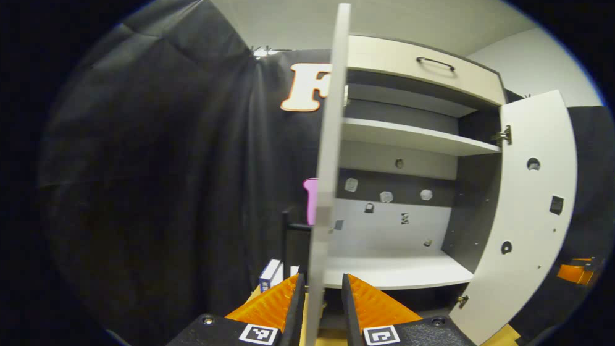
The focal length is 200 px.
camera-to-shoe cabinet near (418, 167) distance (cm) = 59.6
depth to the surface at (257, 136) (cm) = 83.0
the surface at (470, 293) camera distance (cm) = 28.9
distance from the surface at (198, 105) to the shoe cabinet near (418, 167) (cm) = 89.1
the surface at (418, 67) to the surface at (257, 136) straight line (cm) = 68.2
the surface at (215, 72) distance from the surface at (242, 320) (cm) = 98.4
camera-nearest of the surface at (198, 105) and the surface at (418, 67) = surface at (418, 67)
